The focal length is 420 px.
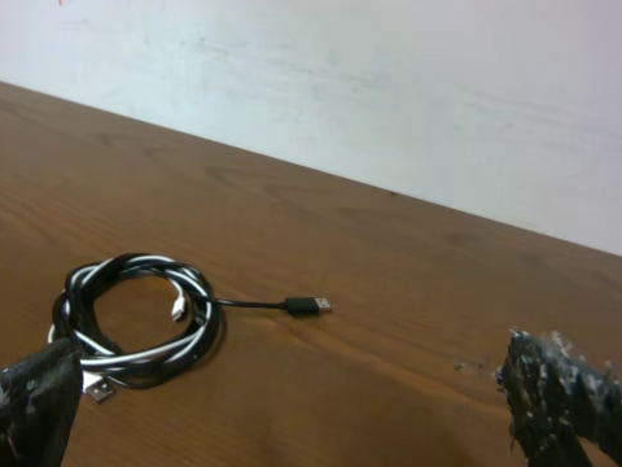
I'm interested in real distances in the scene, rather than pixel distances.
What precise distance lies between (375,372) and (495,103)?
0.386m

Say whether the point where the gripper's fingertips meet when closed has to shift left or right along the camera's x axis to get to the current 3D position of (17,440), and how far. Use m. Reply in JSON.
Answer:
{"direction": "left", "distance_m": 0.045}

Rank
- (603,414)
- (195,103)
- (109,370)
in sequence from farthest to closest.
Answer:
(195,103), (109,370), (603,414)

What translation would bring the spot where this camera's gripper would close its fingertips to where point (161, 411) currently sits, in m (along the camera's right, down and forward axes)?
(-0.090, 0.080, 0.169)

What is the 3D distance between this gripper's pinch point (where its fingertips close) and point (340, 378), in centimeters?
23.2

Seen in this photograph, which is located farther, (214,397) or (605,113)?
(605,113)

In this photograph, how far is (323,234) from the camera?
1.596 feet

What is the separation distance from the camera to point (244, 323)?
0.343 meters

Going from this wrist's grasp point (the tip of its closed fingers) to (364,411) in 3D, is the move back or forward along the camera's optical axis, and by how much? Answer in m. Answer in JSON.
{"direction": "forward", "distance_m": 0.197}

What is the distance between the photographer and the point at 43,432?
7.9 cm

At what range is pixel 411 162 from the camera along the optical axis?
0.600 meters

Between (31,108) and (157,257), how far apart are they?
0.520 meters

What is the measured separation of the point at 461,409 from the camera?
30.9cm

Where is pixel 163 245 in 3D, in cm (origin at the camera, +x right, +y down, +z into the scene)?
(-14.8, 1.3, 41.5)

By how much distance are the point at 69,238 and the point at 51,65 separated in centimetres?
50.2

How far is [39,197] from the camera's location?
1.485 feet

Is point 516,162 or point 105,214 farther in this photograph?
point 516,162

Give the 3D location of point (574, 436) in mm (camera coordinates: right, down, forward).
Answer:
(44, 34, 72)

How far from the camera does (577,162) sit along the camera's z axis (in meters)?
0.536

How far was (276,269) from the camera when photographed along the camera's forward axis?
0.415 metres

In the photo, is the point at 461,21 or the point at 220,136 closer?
the point at 461,21

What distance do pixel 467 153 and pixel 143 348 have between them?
1.531 ft

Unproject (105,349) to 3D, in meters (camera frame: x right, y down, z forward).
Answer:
(-0.142, 0.080, 0.281)

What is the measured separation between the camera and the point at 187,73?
2.123 feet

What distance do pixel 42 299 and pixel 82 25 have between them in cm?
55.1

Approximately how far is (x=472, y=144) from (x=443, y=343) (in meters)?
0.307

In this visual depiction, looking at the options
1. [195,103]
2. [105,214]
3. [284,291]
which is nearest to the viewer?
[284,291]
